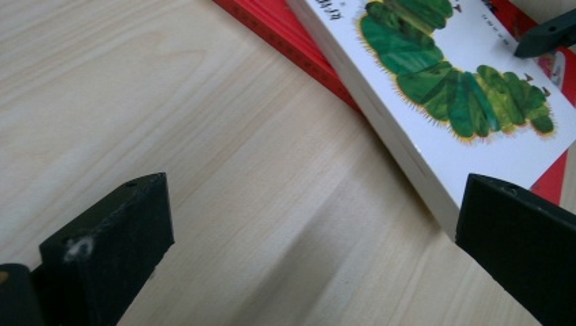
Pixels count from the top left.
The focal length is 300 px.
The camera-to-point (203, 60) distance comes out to 5.8 inches.
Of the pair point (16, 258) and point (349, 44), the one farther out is point (349, 44).
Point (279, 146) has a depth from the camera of 5.7 inches.
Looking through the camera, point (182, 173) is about 5.0 inches away.
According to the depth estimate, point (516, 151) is 6.2 inches from the camera.
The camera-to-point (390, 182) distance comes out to 6.1 inches.
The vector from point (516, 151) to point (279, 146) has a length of 5.1 inches.
